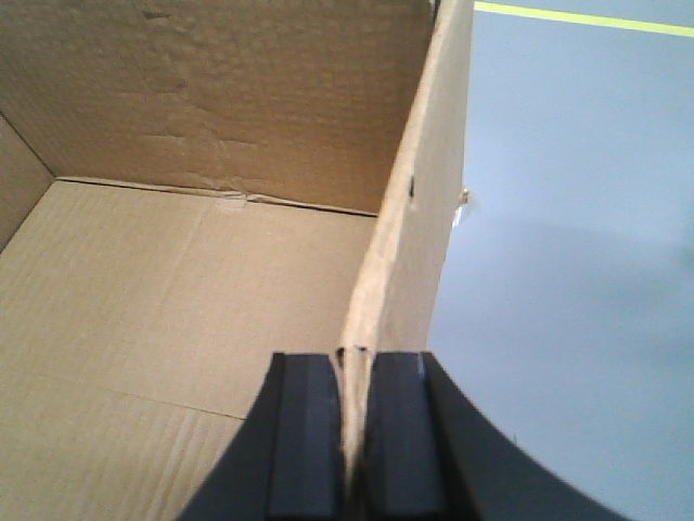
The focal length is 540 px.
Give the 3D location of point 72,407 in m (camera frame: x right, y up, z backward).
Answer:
(-0.157, -0.095, -0.310)

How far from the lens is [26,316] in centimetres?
34.9

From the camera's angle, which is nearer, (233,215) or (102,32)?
(102,32)

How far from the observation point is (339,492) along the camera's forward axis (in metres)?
0.076

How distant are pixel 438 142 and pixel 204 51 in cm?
16.1

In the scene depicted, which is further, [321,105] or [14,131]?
[14,131]

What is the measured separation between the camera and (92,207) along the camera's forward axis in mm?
395

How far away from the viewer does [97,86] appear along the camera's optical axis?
321mm

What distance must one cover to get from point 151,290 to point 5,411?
0.343 feet

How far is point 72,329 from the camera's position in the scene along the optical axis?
34.0 cm

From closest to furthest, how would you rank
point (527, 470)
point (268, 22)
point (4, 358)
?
1. point (527, 470)
2. point (268, 22)
3. point (4, 358)

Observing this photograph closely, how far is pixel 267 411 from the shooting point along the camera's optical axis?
89mm

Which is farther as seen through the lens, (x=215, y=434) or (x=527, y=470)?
(x=215, y=434)

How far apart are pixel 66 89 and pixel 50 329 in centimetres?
15.0

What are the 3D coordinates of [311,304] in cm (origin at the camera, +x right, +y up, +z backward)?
(-2.1, -3.8, -33.0)

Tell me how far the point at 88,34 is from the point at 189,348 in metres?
0.183

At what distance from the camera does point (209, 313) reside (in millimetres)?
333

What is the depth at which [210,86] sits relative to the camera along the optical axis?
0.297 meters

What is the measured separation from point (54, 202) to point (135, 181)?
0.062 m

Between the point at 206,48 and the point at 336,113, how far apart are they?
7.4 cm

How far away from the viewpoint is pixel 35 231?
0.389 meters

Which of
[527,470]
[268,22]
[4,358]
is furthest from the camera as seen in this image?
[4,358]

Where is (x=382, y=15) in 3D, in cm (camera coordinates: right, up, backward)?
(1.6, 9.9, -23.3)
